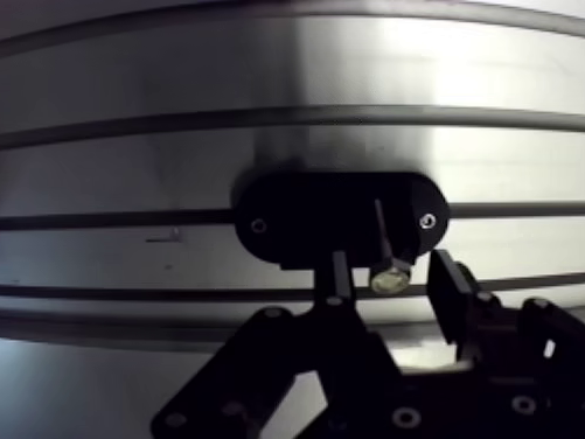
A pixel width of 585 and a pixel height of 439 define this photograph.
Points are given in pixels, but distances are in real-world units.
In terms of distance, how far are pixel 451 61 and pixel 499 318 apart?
12.0 centimetres

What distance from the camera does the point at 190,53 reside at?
0.185 m

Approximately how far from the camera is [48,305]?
0.260m

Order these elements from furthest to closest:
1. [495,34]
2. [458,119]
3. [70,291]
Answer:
1. [70,291]
2. [458,119]
3. [495,34]

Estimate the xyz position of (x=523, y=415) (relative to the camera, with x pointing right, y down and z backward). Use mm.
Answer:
(46, 39, -74)

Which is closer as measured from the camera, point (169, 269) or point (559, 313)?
point (559, 313)

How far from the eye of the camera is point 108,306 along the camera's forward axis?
0.842 ft

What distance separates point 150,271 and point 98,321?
0.202 feet

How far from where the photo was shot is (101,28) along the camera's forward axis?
0.604 feet

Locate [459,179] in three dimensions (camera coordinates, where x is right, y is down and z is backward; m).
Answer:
(0.083, -0.020, -0.211)

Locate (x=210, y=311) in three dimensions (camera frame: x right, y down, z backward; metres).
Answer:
(-0.048, 0.053, -0.254)

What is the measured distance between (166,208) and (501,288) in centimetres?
19.7

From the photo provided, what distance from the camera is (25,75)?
18.8 centimetres

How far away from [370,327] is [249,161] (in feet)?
0.398

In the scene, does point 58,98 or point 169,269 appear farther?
point 169,269

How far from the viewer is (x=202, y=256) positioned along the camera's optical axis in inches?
9.27

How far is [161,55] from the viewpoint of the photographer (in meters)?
0.185

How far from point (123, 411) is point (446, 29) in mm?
315

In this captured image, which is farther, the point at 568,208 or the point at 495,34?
the point at 568,208

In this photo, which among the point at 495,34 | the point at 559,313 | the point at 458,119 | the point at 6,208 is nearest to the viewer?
the point at 559,313

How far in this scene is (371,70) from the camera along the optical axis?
187 millimetres

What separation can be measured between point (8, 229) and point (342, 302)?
0.701 ft

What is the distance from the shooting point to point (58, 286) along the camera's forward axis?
0.821 feet
